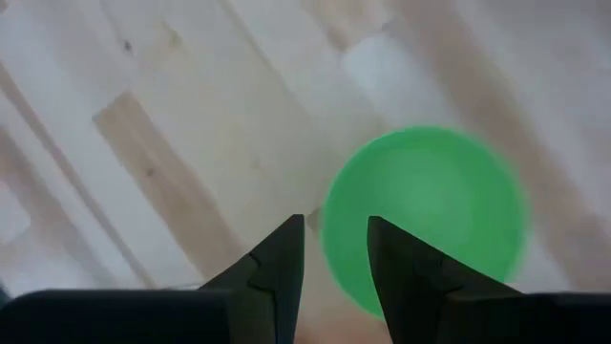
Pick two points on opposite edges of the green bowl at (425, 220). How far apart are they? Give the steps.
Actual size: about 11.8 cm
Edges: (322, 244), (517, 187)
Apparent size = sqrt((517 - 322)^2 + (244 - 187)^2) = 203 px
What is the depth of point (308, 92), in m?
0.223
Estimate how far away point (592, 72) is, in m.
0.208
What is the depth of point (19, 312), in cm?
3.6
